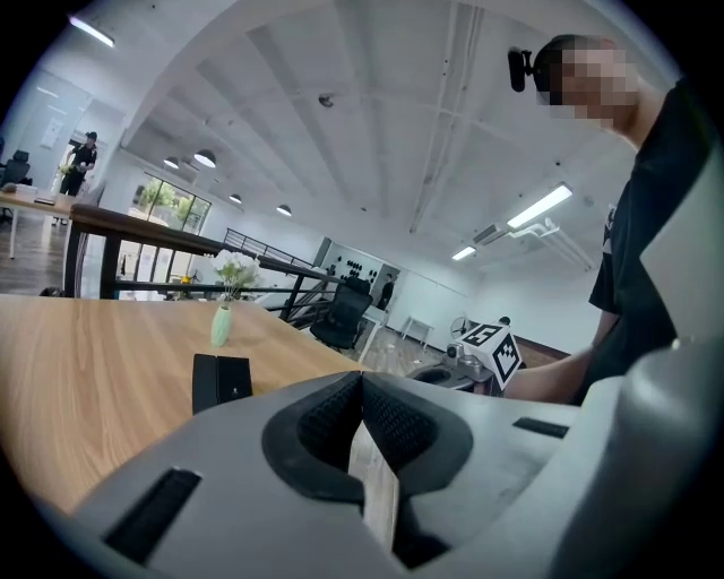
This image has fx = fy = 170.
Operator: How far away from the viewer does the surface at (x=274, y=213) sit?
Robot: Approx. 579 cm.
Operator: Tell me the distance from the viewpoint to the surface at (x=416, y=162).
Robot: Approx. 261 cm.
Operator: Calculate the distance from the surface at (x=396, y=323) to the surface at (x=364, y=163).
Robot: Approx. 461 cm.
